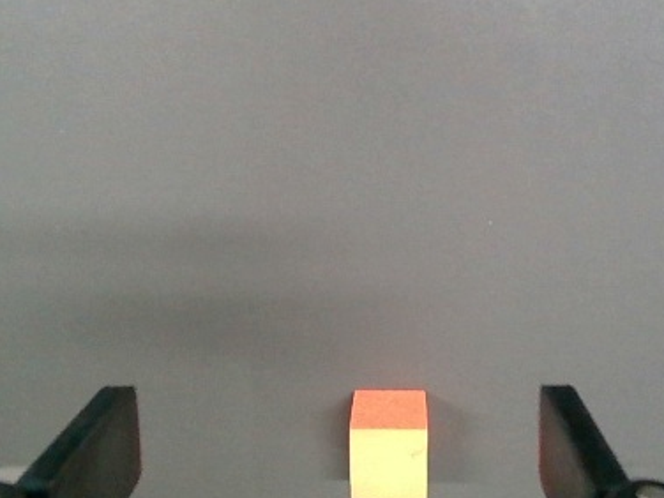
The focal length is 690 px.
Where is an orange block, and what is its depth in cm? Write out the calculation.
Pixel: (387, 417)
Endpoints: (350, 445), (426, 445)
Apparent span = 426 - 350 = 76 px
Actual span ≈ 5.8 cm
Distance from the camera = focal length * actual span / apparent span = 690 * 5.8 / 76 = 52.7 cm
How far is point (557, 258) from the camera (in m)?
0.550
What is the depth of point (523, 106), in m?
0.530
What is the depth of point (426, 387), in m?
0.574
